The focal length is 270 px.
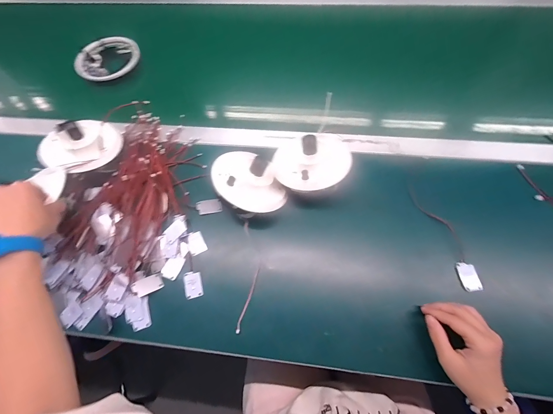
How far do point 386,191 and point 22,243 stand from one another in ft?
1.655

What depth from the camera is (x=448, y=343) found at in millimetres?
330

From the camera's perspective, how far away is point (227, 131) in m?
0.535

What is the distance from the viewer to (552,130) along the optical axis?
141.4 cm

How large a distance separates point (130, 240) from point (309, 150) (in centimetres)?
31.6

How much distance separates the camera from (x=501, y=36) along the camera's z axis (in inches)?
35.74

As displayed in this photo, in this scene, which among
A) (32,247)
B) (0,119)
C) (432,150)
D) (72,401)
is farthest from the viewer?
(0,119)

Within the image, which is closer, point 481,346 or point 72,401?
point 72,401

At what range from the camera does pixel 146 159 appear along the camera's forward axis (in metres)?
0.491

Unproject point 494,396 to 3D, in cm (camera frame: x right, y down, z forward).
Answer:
(24.2, 21.1, 30.1)

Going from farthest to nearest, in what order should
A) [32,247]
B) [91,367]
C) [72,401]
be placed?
1. [91,367]
2. [32,247]
3. [72,401]

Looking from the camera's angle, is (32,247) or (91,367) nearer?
(32,247)

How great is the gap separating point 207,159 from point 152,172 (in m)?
0.098

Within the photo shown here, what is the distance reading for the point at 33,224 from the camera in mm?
321

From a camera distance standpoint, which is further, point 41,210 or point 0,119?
point 0,119

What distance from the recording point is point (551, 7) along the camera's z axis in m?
0.678

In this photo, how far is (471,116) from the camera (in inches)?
54.72

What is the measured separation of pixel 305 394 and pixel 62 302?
0.415 m

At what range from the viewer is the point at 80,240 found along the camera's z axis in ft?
1.412

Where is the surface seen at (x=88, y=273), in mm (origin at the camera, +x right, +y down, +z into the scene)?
(-290, 103, 418)

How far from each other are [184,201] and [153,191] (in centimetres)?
5.5

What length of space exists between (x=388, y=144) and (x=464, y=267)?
0.238m

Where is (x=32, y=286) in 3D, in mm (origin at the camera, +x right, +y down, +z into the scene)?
(-255, 83, 284)
